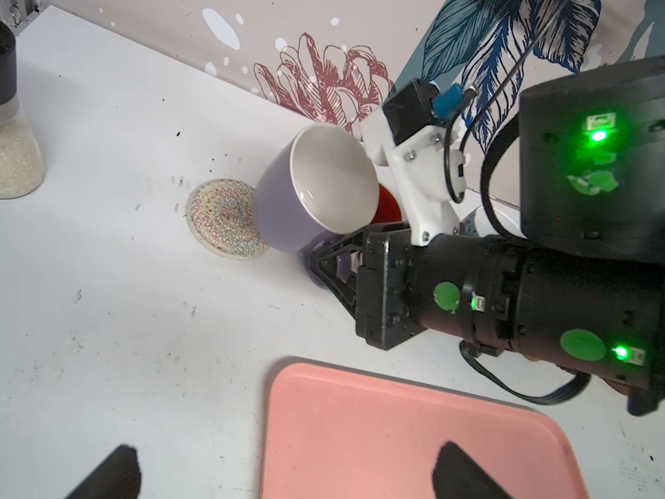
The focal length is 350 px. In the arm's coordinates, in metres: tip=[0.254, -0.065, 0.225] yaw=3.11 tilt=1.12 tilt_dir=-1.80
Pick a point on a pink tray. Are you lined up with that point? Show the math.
Pink tray: at (357, 431)
Where the gripper would land if lowered vertically: (173, 498)
Offset right in the picture ~ 0.161 m
Offset up in the picture ~ 0.052 m
Picture right, in the arm's axes = (cos(yaw), sin(yaw)) = (cos(3.11), sin(3.11)) = (-1.000, 0.032)
Picture up, in the arm's axes = (-sin(yaw), cos(yaw)) = (-0.032, -1.000)
Move = offset right * picture right + offset up * picture up = 0.161 * (-1.000, 0.032) + 0.052 * (-0.032, -1.000) = (-0.163, -0.047) m
Goal = tip + move = (0.254, -0.065) + (-0.163, -0.047) = (0.091, -0.112) m
Distance to move = sqrt((-0.163)**2 + (-0.047)**2) = 0.170 m
Lined up (within 0.02 m)? 0.170 >= 0.02, so no
